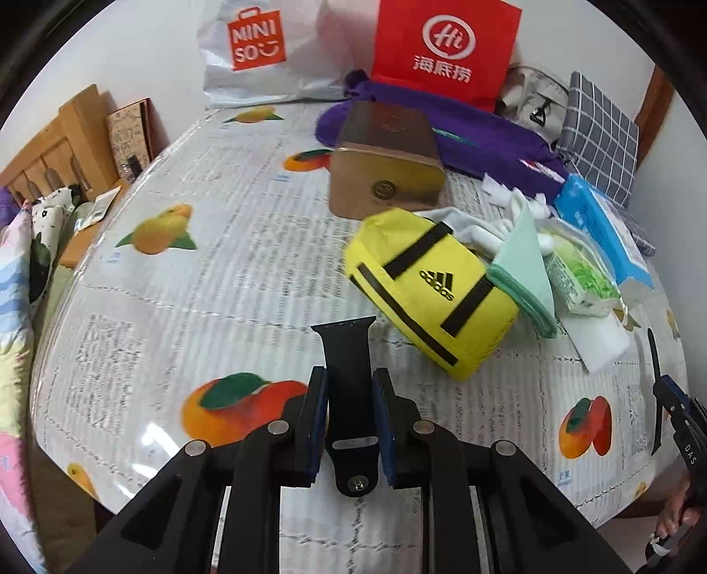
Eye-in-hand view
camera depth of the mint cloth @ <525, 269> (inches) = 5
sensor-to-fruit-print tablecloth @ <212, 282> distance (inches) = 7
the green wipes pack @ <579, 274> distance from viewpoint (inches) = 5
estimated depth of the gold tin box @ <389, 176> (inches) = 7
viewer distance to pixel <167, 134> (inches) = 20
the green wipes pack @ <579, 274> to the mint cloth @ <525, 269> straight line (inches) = 2
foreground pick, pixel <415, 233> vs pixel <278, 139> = pixel <415, 233>
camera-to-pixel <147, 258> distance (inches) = 7
